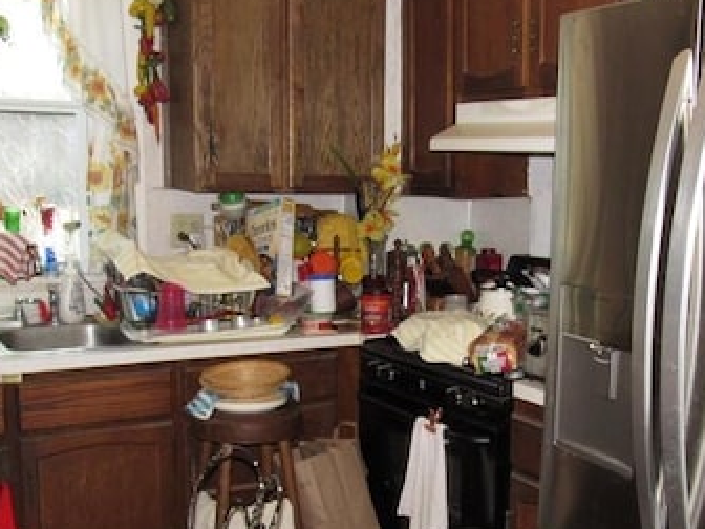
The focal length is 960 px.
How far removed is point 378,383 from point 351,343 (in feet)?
0.67

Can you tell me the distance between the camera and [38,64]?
343 centimetres

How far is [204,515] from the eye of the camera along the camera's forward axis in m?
2.90

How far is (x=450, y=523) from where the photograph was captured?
8.75 feet

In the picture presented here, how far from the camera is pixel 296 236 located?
3560 millimetres

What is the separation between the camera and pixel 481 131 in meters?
2.84

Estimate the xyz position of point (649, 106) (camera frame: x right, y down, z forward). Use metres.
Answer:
(0.52, -0.28, 1.67)

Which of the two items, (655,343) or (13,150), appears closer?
(655,343)

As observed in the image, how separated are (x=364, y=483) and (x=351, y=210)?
1.24 m

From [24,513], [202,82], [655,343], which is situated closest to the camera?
[655,343]

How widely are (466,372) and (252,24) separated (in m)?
1.47

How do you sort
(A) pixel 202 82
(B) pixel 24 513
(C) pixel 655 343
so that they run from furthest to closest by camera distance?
(A) pixel 202 82 → (B) pixel 24 513 → (C) pixel 655 343

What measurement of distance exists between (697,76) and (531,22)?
4.66 feet

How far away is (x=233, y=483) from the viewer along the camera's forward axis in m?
3.03

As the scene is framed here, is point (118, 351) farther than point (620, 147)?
Yes

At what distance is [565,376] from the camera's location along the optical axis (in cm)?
190

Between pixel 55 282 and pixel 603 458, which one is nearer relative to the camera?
pixel 603 458

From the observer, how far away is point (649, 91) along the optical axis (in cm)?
167

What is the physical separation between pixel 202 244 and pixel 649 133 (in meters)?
2.23

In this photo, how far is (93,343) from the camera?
325 centimetres

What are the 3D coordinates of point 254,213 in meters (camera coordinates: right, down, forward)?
(-0.35, -0.18, 3.61)

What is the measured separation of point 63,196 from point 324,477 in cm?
140

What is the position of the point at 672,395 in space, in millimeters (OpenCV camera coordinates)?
(530, 216, 1544)
